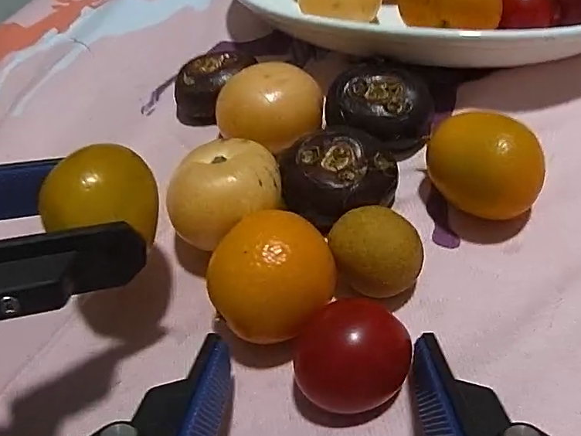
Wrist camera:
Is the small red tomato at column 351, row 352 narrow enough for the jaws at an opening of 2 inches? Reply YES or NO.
YES.
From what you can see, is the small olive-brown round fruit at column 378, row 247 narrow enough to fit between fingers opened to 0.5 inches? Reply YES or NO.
NO.
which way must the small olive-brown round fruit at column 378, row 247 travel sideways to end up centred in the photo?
Left.
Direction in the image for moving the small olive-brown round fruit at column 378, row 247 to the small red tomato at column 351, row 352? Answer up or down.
Down.
